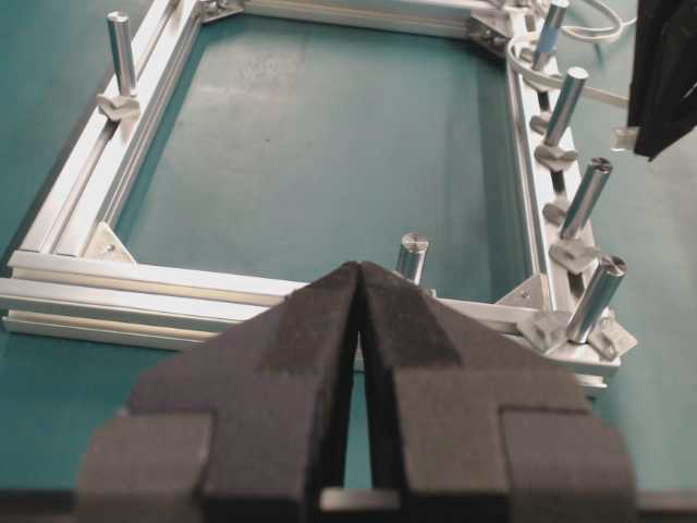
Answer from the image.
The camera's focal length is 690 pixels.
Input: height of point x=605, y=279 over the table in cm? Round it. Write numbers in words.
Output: Seven centimetres
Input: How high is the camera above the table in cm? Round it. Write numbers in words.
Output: Thirty centimetres
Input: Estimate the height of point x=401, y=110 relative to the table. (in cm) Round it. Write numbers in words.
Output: Zero centimetres
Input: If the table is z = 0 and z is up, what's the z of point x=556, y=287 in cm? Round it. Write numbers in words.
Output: Three centimetres
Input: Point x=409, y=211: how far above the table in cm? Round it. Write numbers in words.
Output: Zero centimetres
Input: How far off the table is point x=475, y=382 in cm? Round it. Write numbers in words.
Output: Twenty-five centimetres
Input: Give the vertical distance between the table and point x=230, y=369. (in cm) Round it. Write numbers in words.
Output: Twenty-four centimetres
